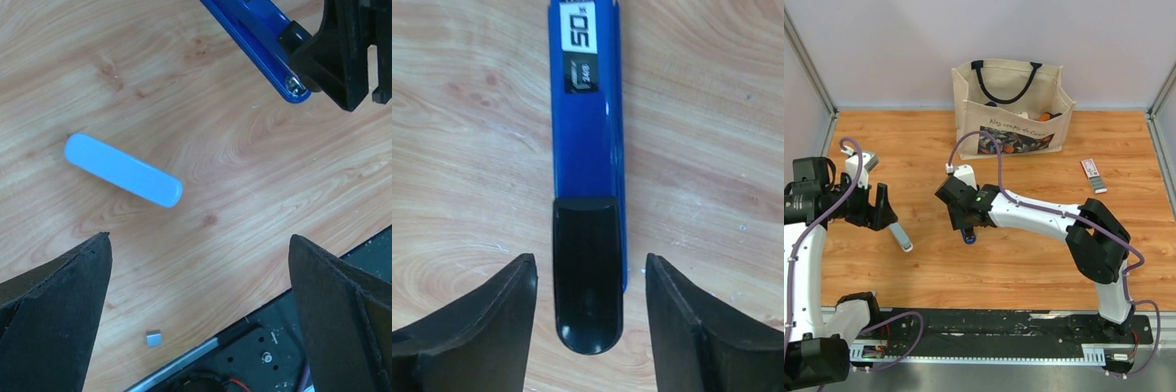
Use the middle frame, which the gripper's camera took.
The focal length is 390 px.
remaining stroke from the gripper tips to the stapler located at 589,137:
0.030 meters
